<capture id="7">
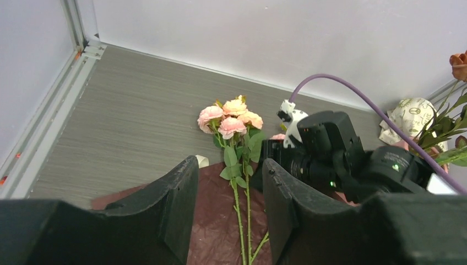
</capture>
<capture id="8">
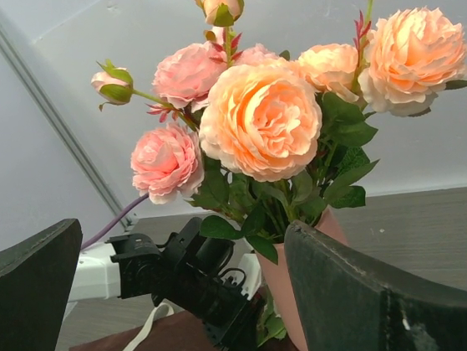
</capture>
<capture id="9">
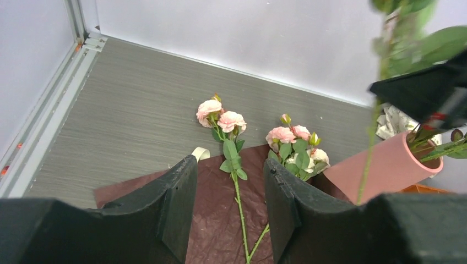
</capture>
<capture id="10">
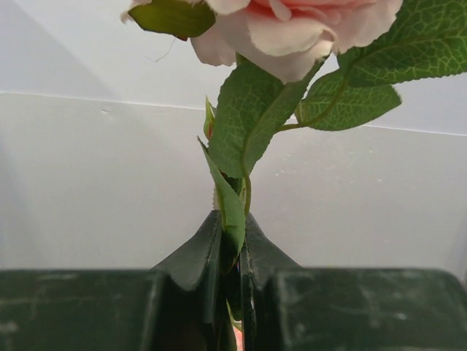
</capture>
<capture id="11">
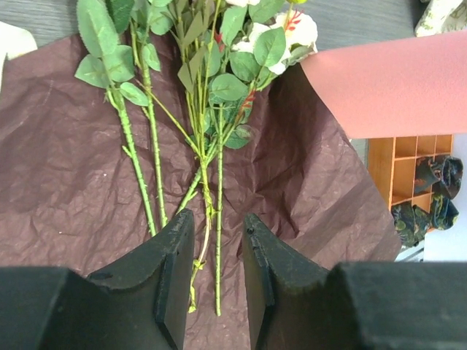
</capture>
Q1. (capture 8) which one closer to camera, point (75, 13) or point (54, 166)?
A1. Point (75, 13) is nearer.

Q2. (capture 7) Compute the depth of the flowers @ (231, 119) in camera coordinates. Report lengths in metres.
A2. 0.606 m, roughly.

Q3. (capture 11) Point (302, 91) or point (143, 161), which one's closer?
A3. Point (143, 161) is closest.

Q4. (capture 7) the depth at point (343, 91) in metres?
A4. I'd estimate 0.853 m.

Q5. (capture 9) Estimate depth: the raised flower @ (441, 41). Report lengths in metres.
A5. The raised flower @ (441, 41) sits about 0.261 m away.

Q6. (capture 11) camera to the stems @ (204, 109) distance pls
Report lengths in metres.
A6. 0.356 m or so.

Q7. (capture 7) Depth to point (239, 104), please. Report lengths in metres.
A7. 0.654 m from the camera.

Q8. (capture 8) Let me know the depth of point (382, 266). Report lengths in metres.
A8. It's 0.100 m away.

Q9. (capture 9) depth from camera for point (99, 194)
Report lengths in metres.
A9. That's 0.473 m.

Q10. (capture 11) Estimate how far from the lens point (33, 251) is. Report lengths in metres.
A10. I'd say 0.287 m.

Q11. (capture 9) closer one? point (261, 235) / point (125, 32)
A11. Should be point (261, 235).

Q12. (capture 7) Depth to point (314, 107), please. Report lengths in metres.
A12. Approximately 0.820 m.

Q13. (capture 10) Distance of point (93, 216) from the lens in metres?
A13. I'd say 0.767 m.

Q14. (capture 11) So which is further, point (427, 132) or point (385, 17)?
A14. Point (385, 17) is farther.

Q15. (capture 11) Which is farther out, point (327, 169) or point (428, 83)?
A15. My answer is point (327, 169).

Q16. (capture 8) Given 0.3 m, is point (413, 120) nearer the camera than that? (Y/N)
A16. N.

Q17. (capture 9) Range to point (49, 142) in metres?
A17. It's about 0.500 m away.

